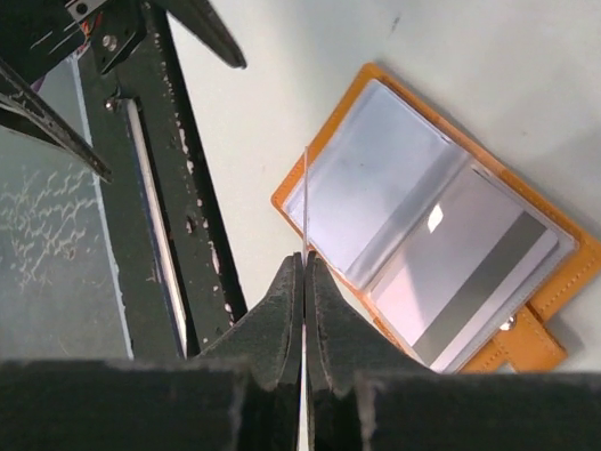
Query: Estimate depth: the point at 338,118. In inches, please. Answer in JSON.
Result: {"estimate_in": 11.2}
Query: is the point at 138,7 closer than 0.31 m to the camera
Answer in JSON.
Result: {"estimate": false}
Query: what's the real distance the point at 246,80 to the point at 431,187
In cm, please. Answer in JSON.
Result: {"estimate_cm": 16.2}
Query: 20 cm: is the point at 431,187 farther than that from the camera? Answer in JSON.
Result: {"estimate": true}
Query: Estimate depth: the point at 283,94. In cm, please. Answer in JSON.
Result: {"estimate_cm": 31.8}
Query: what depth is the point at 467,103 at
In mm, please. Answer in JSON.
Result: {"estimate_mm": 240}
